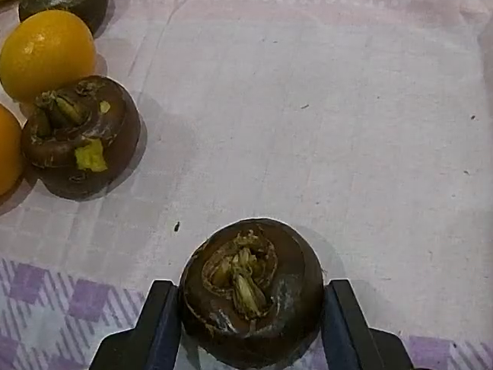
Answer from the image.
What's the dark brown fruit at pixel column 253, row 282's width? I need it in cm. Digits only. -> 3
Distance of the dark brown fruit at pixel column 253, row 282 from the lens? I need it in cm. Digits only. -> 11
